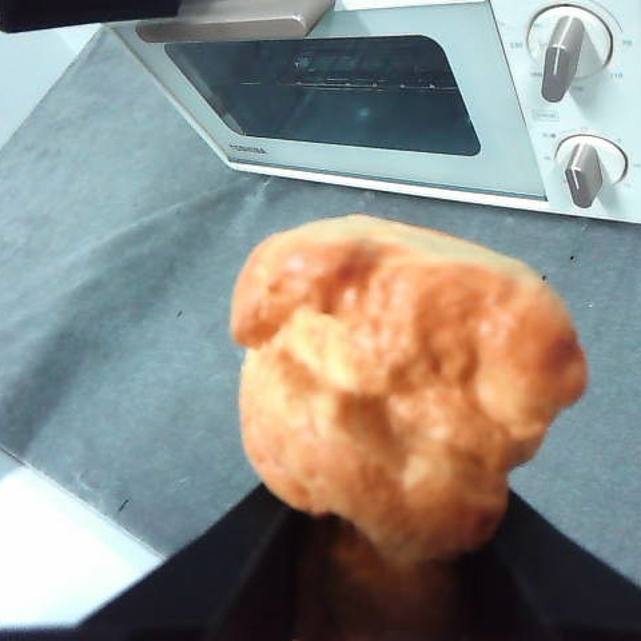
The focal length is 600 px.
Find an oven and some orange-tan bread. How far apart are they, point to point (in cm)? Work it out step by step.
Oven: at (473, 82), depth ≈ 31.1 cm
Orange-tan bread: at (401, 379), depth ≈ 7.8 cm
Difference in the image plane ≈ 13.8 cm
Depth difference = 31.1 − 7.8 = 23.3 cm
Straight-line distance = √(difference in the image plane² + depth difference²) = √(13.8² + 23.3²) = 27.1 cm
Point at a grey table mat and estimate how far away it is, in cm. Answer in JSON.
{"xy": [100, 266], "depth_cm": 59.3}
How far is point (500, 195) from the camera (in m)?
0.39
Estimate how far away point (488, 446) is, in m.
0.08
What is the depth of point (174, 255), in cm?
55.4
